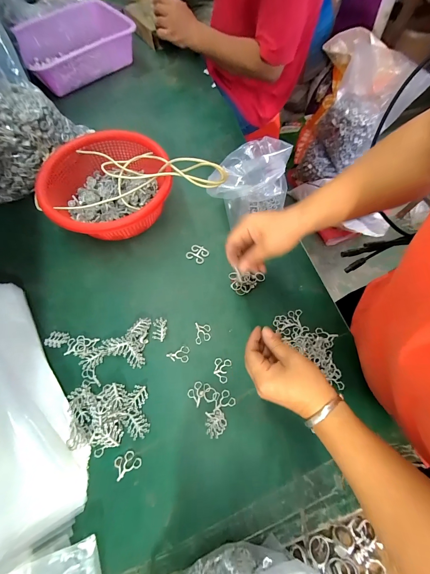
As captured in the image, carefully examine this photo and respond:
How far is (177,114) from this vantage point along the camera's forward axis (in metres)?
0.614

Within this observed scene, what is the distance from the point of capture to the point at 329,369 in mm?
374

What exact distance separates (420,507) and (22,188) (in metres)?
0.720

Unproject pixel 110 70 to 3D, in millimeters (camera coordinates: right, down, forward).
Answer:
(-292, -604, 678)

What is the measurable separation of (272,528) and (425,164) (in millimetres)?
472

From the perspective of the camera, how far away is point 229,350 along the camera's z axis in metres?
0.391

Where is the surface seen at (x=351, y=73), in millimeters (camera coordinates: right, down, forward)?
(558, -870, 988)

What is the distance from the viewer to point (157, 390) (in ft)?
1.198

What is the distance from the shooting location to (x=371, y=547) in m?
0.303

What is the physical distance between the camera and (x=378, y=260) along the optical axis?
44.46 inches

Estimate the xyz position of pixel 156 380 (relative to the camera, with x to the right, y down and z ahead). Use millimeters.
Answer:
(-89, 143, 371)

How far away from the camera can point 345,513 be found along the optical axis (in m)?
0.313

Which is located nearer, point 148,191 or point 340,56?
point 148,191

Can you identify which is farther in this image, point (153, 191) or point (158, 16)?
point (158, 16)

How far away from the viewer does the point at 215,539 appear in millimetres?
298

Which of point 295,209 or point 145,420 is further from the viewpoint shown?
point 145,420

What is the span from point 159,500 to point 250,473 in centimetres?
12.3

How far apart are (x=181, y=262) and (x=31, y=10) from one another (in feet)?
3.078

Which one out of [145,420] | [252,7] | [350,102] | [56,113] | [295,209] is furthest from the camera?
[350,102]

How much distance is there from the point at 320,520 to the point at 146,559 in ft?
0.723

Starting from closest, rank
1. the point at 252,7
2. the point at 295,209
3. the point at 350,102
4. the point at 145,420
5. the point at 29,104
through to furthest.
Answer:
the point at 295,209 < the point at 145,420 < the point at 29,104 < the point at 252,7 < the point at 350,102

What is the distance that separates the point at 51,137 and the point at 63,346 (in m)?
0.402

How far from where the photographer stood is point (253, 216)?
0.323 metres
